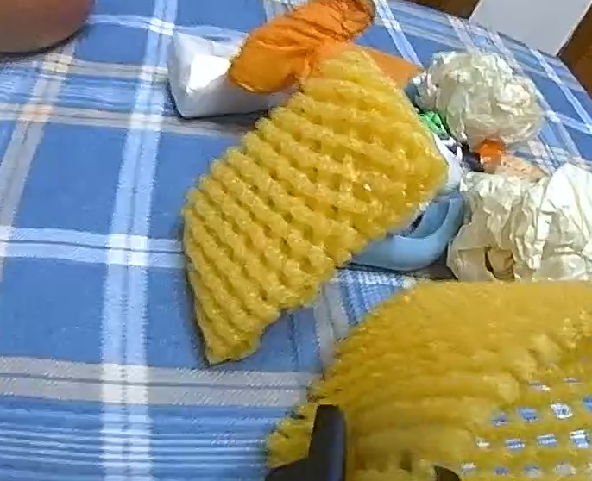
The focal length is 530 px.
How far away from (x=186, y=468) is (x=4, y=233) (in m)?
0.10

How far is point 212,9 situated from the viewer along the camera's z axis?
289mm

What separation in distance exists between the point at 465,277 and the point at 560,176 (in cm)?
4.9

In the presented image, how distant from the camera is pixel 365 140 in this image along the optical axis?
0.425ft

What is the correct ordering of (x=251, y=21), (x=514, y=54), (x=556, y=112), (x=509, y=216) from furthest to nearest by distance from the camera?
(x=514, y=54) > (x=556, y=112) > (x=251, y=21) > (x=509, y=216)

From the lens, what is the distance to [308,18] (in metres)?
0.19

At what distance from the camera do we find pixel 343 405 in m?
0.12

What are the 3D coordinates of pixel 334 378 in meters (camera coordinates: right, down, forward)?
(0.010, 0.037, 0.137)

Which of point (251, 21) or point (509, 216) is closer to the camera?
point (509, 216)

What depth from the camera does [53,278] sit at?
15.3 centimetres

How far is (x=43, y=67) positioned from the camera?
0.22 m

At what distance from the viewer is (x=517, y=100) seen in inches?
9.54

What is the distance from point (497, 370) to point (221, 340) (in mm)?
76

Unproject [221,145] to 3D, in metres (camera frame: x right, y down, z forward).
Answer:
(-0.031, -0.039, 0.213)

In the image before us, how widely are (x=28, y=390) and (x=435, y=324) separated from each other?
0.11 m

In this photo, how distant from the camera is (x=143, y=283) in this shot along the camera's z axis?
0.16 metres

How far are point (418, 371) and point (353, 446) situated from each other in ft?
0.07

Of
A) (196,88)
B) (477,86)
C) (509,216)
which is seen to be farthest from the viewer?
(477,86)

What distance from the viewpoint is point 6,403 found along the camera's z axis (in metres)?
0.12

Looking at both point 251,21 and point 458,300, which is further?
point 251,21

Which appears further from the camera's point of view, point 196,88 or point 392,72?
point 196,88

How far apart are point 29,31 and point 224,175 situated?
0.439 ft

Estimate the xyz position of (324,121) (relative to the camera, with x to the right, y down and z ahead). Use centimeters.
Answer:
(0.7, -3.1, 13.6)
